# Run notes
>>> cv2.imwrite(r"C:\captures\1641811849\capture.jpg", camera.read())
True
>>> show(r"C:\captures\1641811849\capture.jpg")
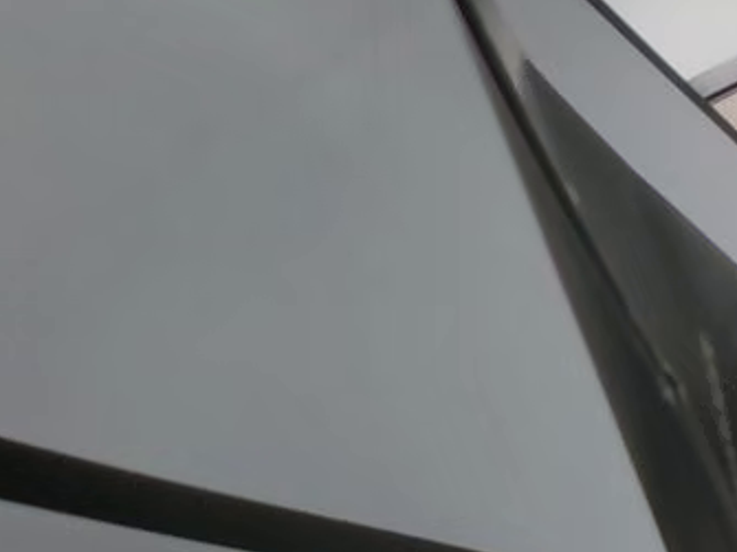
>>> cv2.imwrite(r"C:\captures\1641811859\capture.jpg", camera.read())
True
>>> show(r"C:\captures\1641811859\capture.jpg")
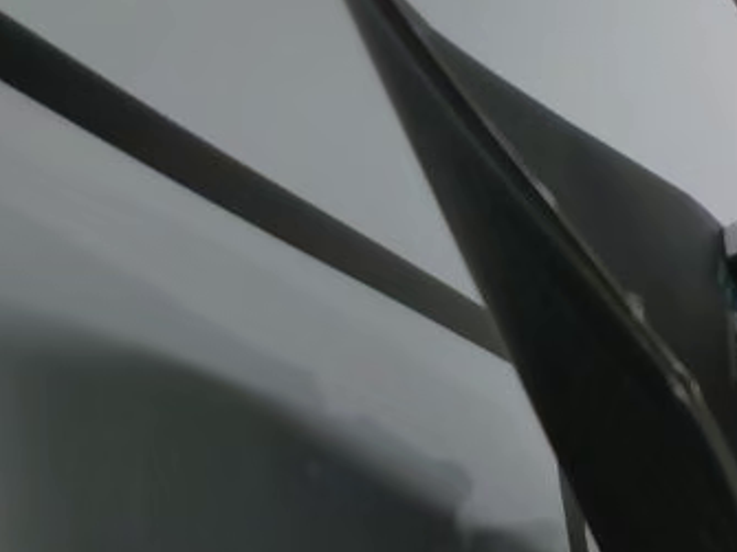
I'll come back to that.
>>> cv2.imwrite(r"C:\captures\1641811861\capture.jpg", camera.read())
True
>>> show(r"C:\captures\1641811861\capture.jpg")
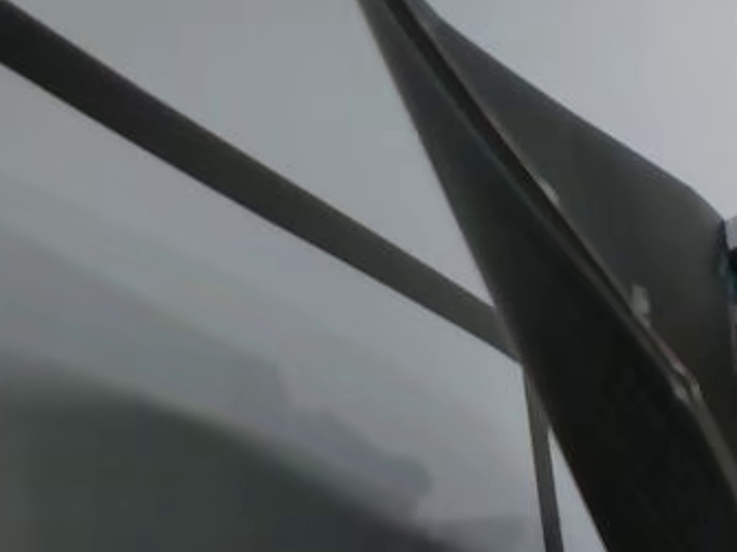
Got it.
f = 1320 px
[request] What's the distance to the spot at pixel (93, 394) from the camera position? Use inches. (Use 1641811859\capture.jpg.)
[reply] 10.0 inches
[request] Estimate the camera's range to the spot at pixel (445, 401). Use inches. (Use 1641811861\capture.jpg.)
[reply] 15.8 inches
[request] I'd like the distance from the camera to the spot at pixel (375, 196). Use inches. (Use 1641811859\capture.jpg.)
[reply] 15.0 inches
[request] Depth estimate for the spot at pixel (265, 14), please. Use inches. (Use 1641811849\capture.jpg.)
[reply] 19.2 inches
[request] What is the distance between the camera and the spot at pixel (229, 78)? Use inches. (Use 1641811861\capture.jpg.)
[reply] 13.3 inches
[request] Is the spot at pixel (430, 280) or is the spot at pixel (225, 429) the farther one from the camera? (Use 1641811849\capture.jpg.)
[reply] the spot at pixel (430, 280)
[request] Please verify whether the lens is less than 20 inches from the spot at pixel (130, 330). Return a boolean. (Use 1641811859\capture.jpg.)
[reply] true
